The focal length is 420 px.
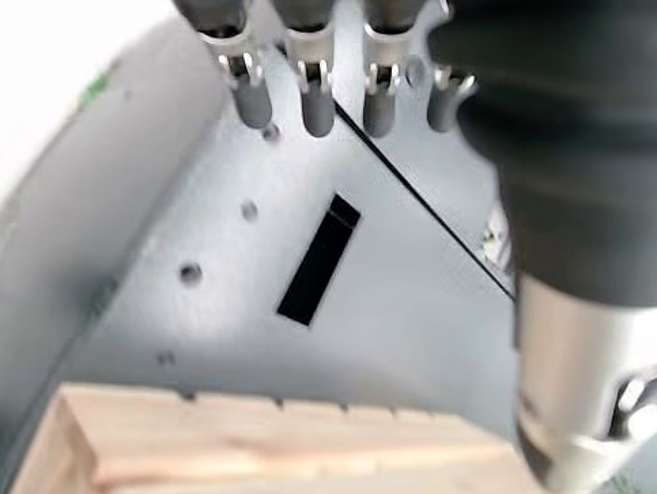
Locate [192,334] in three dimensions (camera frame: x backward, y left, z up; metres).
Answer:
(-0.225, 0.070, -0.045)

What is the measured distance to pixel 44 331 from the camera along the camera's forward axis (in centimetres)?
22.8

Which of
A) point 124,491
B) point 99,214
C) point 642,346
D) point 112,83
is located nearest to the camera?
point 642,346

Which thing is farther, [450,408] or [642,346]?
[450,408]

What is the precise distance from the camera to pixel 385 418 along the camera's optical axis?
31.6 centimetres

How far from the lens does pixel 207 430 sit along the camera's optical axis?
19.0 cm

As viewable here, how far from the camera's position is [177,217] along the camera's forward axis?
0.702ft

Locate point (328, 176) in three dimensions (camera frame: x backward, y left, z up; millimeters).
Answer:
(-274, 0, 45)

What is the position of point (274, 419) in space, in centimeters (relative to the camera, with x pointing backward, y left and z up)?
(-23.2, 2.9, -9.4)

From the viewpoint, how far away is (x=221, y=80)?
0.250 metres

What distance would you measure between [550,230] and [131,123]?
0.343 m

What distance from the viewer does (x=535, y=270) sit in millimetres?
65

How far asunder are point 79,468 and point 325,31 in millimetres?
161

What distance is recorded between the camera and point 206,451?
17.1 cm

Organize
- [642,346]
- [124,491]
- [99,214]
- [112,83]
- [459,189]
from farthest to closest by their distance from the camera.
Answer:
1. [112,83]
2. [459,189]
3. [99,214]
4. [124,491]
5. [642,346]

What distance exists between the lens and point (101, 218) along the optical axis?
10.39 inches

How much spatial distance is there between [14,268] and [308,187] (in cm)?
23.9

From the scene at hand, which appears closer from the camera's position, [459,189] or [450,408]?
[459,189]

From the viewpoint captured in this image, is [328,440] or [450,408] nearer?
[328,440]

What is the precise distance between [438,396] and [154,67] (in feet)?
1.288

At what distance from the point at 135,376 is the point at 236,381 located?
0.056 metres

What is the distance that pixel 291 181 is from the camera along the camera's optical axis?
0.838 feet

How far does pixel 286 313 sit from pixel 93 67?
1.544 feet
